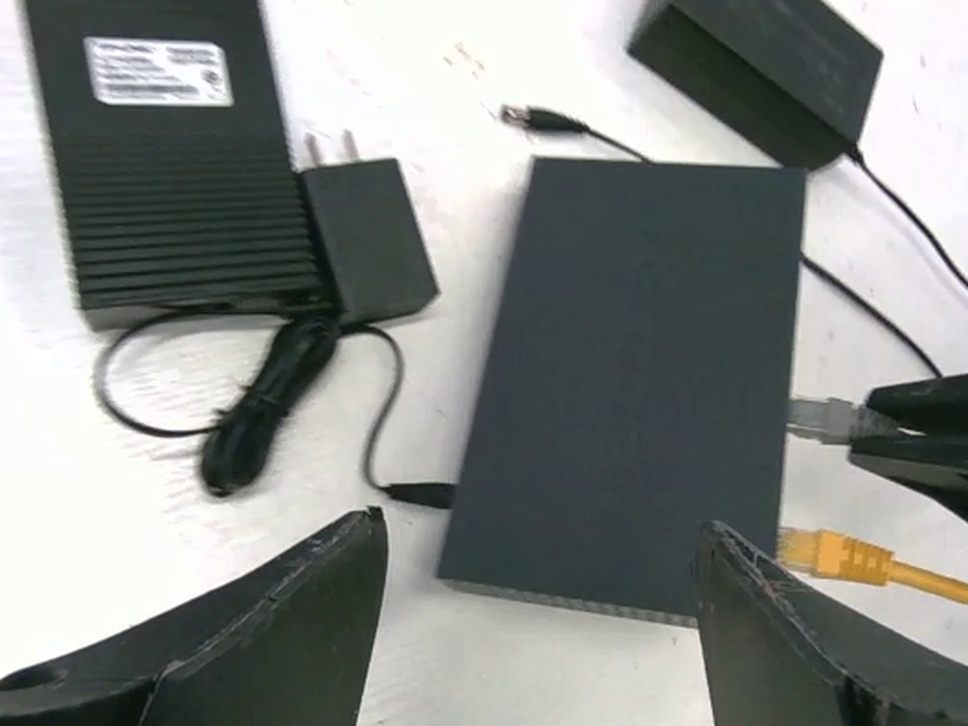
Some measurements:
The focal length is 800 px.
### I'd like to know the width of the black box located at 623,449. Answer in centimeters.
I'd estimate 9.9 cm.

### Camera distance of the black box located at 623,449 (centimeters)?
24.8 cm, roughly.

